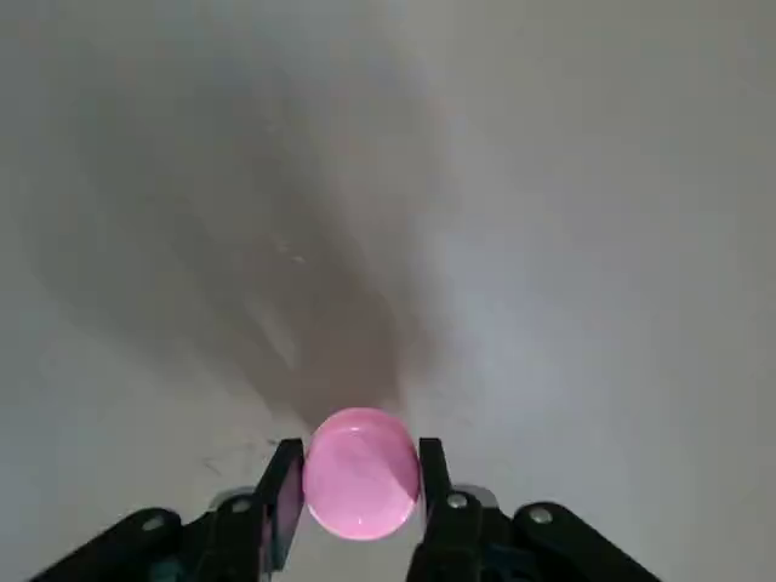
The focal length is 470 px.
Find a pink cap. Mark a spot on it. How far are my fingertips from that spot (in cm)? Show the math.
Where the fingertips would meet: pixel (363, 457), depth ≈ 15.6 cm
Pink cap: pixel (361, 484), depth ≈ 14.0 cm
Forward = object depth − fingertip depth = 14.0 − 15.6 = -1.6 cm
Right of the fingertips ≈ 0.0 cm
Down from the fingertips ≈ 0.3 cm
Distance = √(forward² + right² + down²) = √((-1.6)² + 0.0² + 0.3²) = 1.6 cm
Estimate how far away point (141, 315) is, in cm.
17.6
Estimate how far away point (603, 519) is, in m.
0.20
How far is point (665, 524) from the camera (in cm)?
20.4
